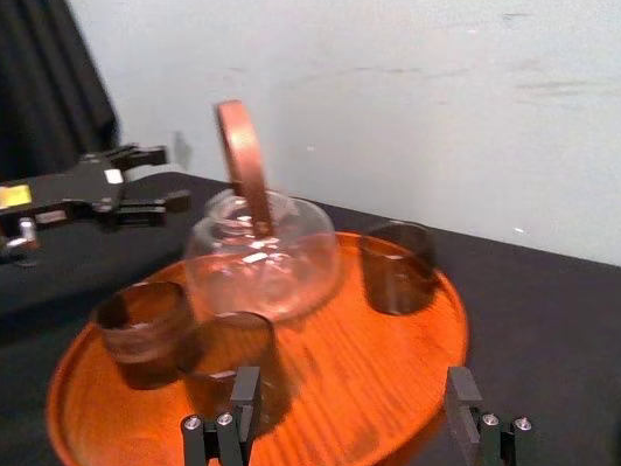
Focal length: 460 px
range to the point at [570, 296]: 0.38 m
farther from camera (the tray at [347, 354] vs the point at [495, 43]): the point at [495, 43]
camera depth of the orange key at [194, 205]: no orange key in view
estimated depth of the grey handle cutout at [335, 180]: not in the image
